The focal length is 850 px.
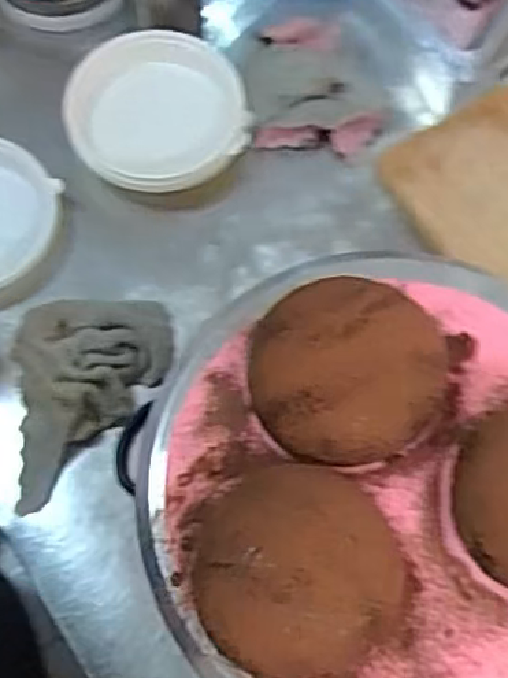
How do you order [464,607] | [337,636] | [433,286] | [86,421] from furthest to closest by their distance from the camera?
1. [86,421]
2. [433,286]
3. [464,607]
4. [337,636]

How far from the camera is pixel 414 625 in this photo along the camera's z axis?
0.439 meters

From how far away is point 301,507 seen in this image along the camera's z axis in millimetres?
411

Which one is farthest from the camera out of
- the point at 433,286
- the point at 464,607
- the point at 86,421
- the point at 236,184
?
the point at 236,184

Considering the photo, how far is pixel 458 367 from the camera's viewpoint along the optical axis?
49.8 cm

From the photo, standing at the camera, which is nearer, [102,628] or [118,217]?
[102,628]

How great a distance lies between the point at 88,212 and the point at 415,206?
25.8 cm

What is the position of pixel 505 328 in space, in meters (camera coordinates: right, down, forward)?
(0.152, -0.006, 0.511)

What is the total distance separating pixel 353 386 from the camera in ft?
1.424

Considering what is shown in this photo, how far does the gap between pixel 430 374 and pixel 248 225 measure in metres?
0.275

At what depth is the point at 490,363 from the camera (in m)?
0.500

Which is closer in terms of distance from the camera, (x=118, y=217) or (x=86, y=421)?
(x=86, y=421)

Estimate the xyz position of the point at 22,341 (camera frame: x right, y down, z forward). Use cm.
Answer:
(-16.3, 0.2, 59.9)

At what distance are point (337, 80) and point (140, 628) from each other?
445mm

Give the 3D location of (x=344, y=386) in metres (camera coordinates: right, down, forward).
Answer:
(0.046, 0.025, 0.434)

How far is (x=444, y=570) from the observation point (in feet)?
1.475

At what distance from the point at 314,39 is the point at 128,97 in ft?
0.527

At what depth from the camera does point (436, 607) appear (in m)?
0.442

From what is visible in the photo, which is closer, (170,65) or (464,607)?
(464,607)

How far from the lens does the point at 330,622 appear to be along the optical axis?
396mm

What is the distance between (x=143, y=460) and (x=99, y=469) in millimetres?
32

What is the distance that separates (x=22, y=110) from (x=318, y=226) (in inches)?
12.24

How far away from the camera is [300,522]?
0.405 meters
